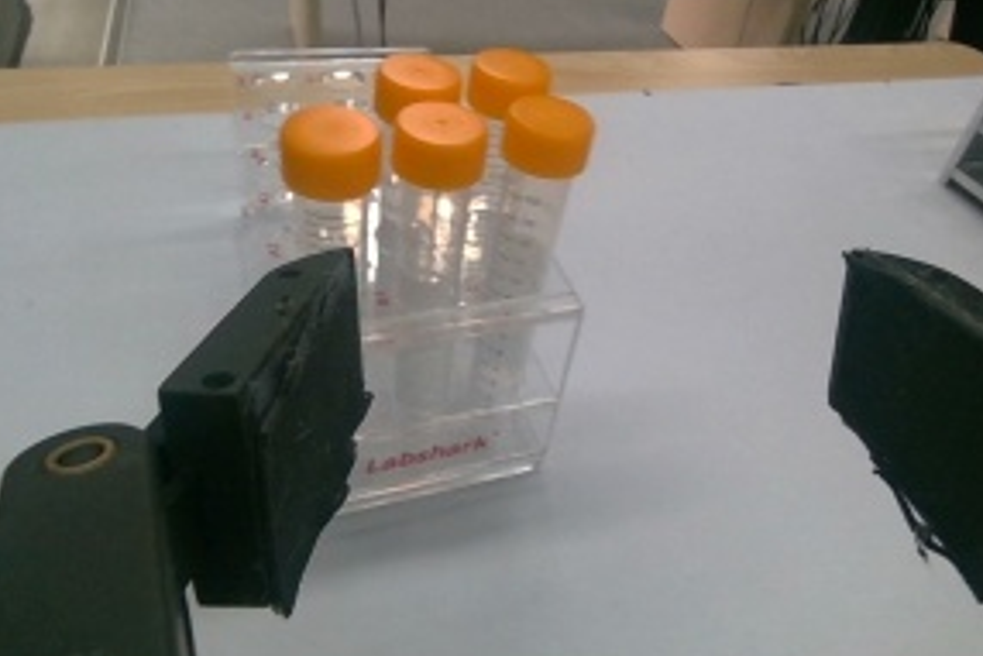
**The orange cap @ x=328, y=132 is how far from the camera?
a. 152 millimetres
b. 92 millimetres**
a.

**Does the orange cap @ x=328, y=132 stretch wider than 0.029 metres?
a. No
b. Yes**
a.

